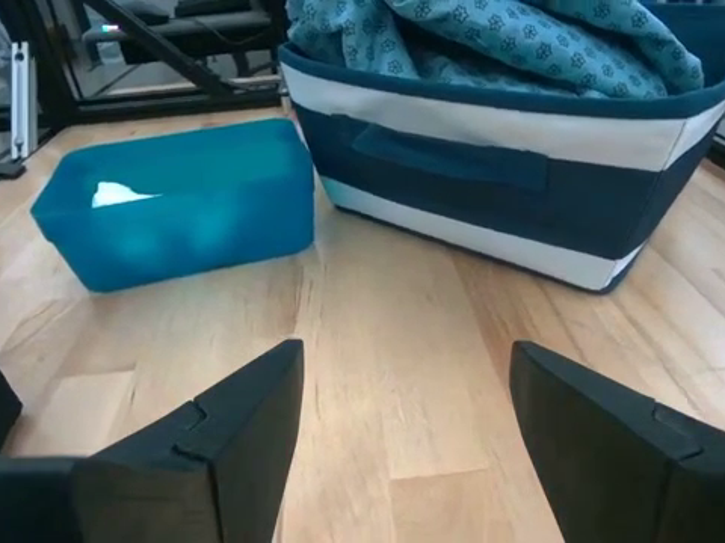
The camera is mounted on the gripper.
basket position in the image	(494, 196)
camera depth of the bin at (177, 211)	0.324 metres
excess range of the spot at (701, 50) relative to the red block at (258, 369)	Not in this picture
